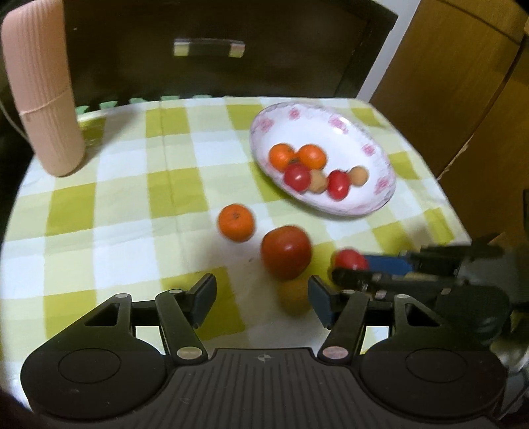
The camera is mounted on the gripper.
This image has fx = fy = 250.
- the large orange-red fruit at column 285, row 247 real width: 4 centimetres.
- the large orange-red fruit at column 285, row 247 camera range: 18 centimetres.
